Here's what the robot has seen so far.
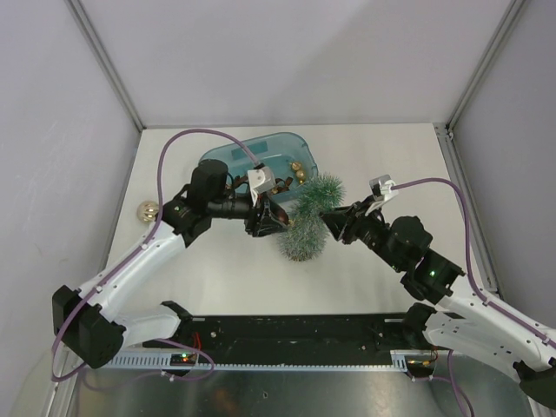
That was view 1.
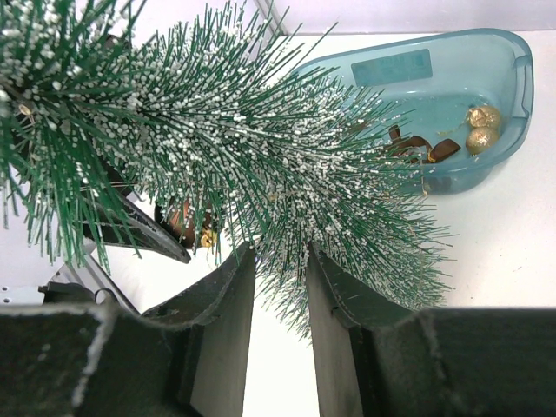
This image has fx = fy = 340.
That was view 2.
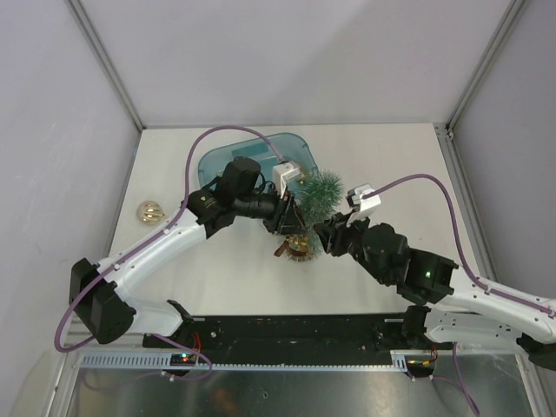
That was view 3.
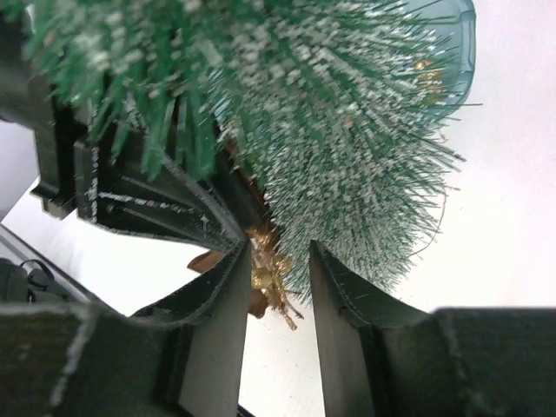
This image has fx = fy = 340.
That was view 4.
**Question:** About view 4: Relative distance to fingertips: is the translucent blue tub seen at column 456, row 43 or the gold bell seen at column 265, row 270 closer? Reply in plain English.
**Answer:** The gold bell is nearest.

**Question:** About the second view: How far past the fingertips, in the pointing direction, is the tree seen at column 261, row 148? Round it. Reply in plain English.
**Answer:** 1 cm.

